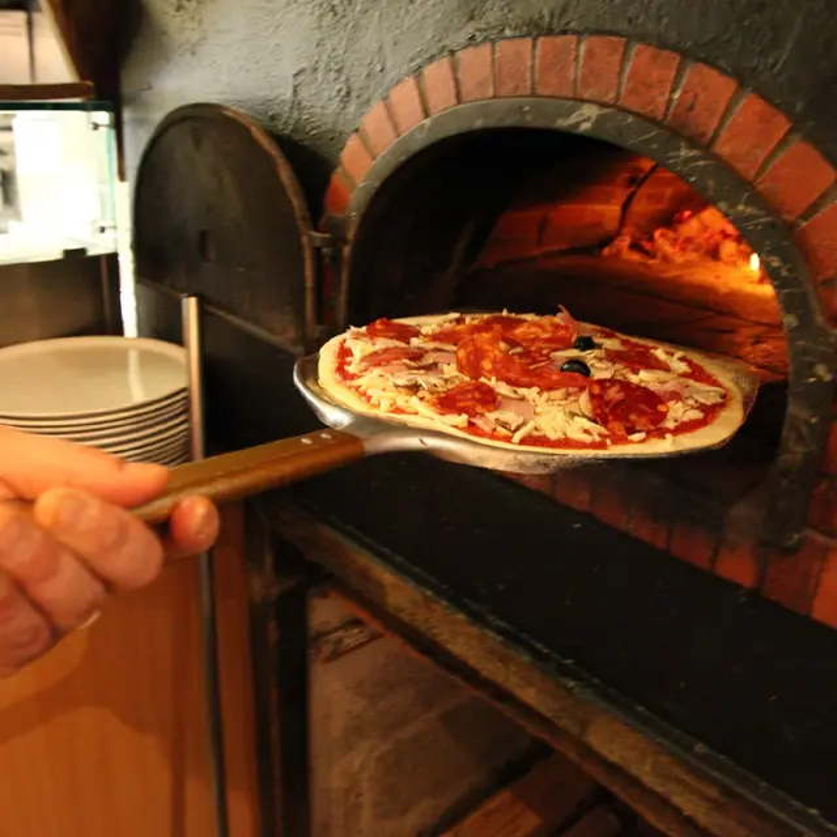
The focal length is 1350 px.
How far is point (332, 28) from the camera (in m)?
1.19
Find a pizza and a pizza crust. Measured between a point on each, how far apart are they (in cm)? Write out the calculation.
Pizza: pixel (535, 383), depth ≈ 100.2 cm
Pizza crust: pixel (644, 447), depth ≈ 89.5 cm
Offset in the image plane ≈ 7.7 cm
Depth offset = 100.2 - 89.5 = 10.7 cm
Straight-line distance = √(offset in the image plane² + depth offset²) = √(7.7² + 10.7²) = 13.2 cm
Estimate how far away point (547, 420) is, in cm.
93.3
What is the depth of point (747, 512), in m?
0.92
